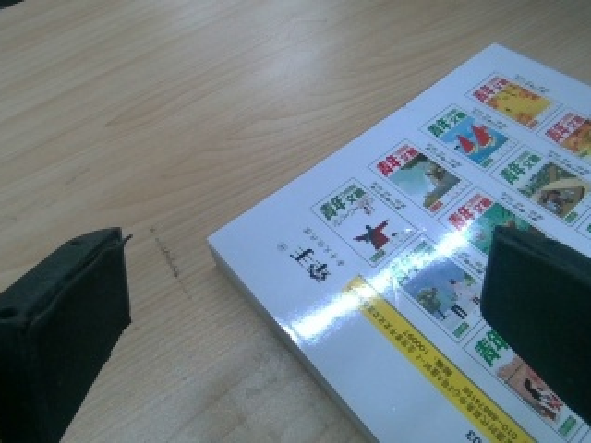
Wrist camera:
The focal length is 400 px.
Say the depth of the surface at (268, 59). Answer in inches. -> 9.6 inches
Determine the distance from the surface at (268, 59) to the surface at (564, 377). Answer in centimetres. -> 22.2 centimetres
